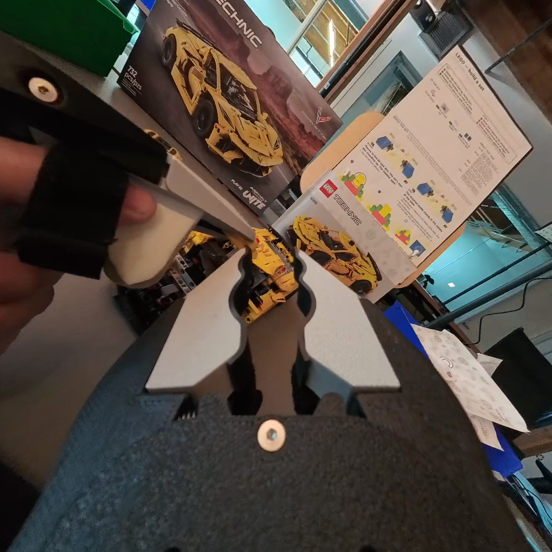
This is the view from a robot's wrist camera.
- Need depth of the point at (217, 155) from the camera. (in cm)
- 50.9cm.
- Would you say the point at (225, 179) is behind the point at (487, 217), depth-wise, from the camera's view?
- Nope.
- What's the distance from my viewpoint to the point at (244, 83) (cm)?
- 45.1cm.
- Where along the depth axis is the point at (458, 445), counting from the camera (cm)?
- 5.1cm.
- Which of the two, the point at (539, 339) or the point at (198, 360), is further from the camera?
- The point at (539, 339).
